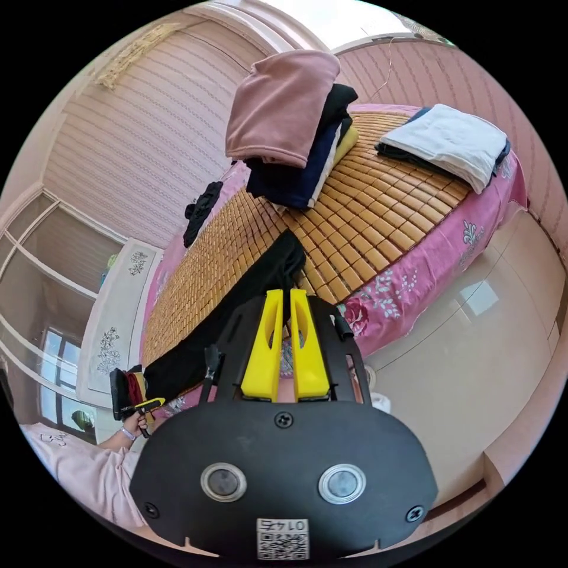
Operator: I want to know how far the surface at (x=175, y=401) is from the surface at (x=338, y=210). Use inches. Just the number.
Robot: 31.0
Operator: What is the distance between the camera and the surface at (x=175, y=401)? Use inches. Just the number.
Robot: 17.8
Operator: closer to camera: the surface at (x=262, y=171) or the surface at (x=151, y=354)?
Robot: surface at (x=262, y=171)
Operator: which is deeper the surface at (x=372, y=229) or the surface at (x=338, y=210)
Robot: surface at (x=338, y=210)
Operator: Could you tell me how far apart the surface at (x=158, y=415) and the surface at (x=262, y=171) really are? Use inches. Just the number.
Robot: 45.8
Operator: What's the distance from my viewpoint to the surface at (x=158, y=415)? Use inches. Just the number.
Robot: 22.3
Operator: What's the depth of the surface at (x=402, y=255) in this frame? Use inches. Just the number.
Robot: 7.9
